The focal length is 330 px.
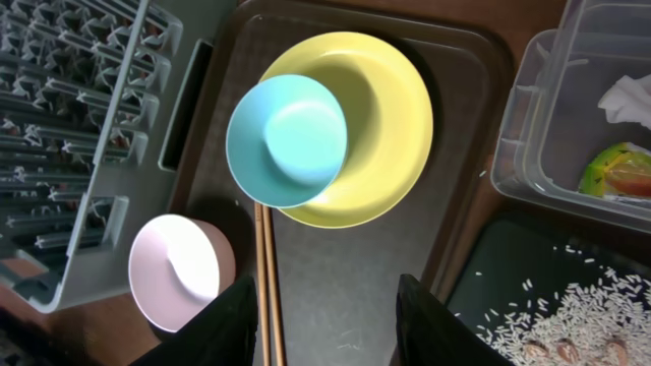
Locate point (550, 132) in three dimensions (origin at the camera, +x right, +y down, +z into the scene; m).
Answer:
(0.185, -0.040, 0.265)

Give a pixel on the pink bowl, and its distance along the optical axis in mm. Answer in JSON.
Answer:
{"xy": [182, 269], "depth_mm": 379}

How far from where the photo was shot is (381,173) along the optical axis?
0.308 m

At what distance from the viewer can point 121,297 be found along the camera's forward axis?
418 millimetres

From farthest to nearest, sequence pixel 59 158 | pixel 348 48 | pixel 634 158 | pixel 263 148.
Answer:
pixel 59 158, pixel 263 148, pixel 348 48, pixel 634 158

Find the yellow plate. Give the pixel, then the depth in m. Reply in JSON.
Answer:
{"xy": [387, 121], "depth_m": 0.309}

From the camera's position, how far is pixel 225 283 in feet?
1.101

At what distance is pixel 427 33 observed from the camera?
301mm

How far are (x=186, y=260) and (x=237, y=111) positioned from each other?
0.185m

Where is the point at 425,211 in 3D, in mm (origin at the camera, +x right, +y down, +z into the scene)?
(93, 28, 298)

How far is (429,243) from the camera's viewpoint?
0.297 m

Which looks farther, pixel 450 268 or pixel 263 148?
pixel 263 148

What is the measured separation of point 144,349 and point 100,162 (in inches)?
9.77

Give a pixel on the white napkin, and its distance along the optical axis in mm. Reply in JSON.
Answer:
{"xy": [626, 100], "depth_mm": 229}

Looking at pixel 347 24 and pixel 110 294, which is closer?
pixel 347 24

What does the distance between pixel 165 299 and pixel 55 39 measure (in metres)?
0.377

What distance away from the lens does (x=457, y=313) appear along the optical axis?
28.7 cm

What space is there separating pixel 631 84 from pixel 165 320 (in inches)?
18.06

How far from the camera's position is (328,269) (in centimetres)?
32.8

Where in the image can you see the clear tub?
[538, 121]

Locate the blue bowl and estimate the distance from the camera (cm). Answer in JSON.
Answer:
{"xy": [287, 141], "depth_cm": 34.1}

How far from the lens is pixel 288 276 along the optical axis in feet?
1.121
